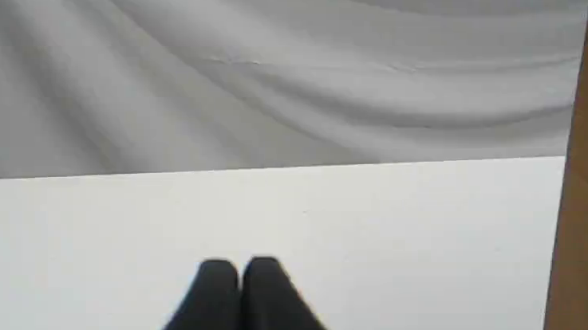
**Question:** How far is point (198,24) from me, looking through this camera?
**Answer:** Seen from the camera, point (198,24) lies at a depth of 1.29 m.

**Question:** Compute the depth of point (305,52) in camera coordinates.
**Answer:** Seen from the camera, point (305,52) lies at a depth of 1.31 m.

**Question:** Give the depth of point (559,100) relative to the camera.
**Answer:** The camera sees point (559,100) at a depth of 1.35 m.

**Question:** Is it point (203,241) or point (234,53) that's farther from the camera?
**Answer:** Comparing how far point (203,241) and point (234,53) are from the camera, the farther is point (234,53).

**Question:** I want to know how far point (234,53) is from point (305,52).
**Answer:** The straight-line distance between point (234,53) and point (305,52) is 0.13 m.

